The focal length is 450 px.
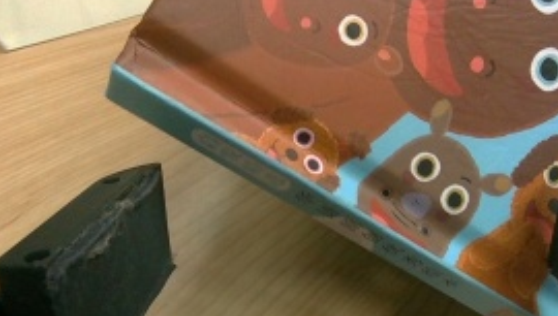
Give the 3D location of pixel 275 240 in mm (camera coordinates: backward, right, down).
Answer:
(-167, -1, 31)

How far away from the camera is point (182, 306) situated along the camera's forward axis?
0.481ft

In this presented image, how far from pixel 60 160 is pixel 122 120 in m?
0.030

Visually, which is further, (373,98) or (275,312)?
(275,312)

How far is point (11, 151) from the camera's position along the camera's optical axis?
0.180 meters

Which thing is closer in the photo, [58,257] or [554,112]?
[58,257]

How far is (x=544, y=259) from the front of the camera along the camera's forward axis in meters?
0.093

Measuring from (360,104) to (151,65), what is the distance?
4.1cm

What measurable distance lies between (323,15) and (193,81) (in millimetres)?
28

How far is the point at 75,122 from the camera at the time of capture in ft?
0.637

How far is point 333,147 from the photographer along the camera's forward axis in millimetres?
91

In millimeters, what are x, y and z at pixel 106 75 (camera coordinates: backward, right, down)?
(-217, -79, -38)

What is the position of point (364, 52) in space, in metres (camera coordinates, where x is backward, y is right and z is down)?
(-0.089, 0.017, -0.021)

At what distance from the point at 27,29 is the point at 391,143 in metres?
0.207

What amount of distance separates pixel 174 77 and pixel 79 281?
40 mm

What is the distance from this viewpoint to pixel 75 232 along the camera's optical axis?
0.225 feet

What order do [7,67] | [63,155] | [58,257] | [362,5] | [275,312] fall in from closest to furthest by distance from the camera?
[58,257] < [362,5] < [275,312] < [63,155] < [7,67]

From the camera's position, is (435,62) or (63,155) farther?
(63,155)

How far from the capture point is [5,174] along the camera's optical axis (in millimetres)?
173

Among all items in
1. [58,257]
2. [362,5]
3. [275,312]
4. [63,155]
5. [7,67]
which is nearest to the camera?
[58,257]

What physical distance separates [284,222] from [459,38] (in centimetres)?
10.3

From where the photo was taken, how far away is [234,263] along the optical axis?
0.522ft

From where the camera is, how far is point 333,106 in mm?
91
